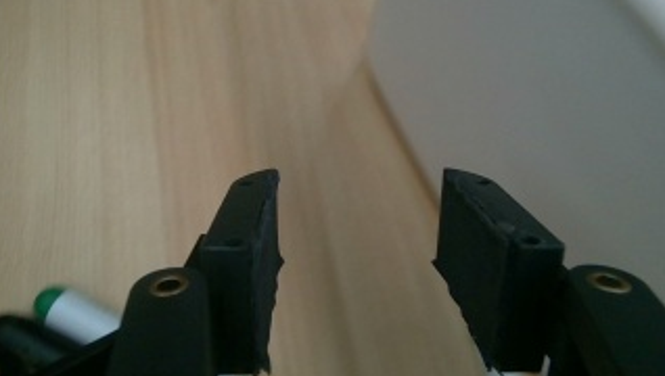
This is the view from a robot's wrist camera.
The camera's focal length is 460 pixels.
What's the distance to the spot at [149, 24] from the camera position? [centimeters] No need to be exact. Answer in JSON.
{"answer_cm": 26}
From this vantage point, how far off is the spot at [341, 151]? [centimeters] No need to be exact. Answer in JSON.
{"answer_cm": 25}
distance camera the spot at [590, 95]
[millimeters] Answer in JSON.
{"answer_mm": 129}
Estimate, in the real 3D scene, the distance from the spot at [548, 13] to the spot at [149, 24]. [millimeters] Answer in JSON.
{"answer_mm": 218}
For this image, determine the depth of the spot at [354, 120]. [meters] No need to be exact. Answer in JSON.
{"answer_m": 0.26}
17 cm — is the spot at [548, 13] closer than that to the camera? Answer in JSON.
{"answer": true}
